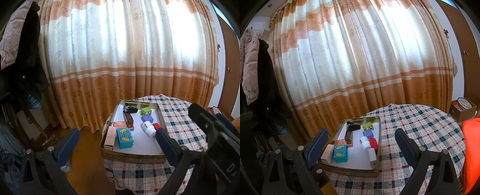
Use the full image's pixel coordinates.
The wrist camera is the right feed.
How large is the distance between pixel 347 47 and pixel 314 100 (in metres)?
0.58

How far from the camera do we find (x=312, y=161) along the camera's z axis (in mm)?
64

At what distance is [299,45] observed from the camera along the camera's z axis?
0.65 m

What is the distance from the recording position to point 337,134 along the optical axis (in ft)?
1.32

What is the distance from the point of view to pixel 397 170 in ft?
0.66

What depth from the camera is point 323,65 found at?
2.398 ft

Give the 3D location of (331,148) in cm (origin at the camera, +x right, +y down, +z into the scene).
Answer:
(-10.7, 16.0, 29.1)

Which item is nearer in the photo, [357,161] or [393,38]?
[357,161]

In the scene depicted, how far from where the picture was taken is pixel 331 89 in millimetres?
818

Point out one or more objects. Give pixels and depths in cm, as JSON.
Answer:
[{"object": "copper-coloured flat tile", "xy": [343, 142], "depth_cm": 34.8}, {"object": "shallow gold metal tin", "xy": [378, 151], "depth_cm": 24.3}, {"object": "red studded brick", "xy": [373, 142], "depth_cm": 29.7}, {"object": "white plastic bottle", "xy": [364, 142], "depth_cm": 30.4}, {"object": "brown oblong bar", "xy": [348, 134], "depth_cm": 37.3}, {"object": "lime-green block", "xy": [367, 126], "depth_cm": 40.0}]

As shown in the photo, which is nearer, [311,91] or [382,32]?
[382,32]

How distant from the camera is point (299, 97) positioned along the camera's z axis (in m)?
0.86

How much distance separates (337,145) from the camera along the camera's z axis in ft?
1.10

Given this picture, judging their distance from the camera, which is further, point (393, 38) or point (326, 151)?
point (393, 38)

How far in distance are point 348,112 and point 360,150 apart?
0.62m

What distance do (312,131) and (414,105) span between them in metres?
1.09

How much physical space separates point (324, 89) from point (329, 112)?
23.0 cm

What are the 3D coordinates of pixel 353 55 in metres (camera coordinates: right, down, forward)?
(-0.060, -0.379, 0.662)
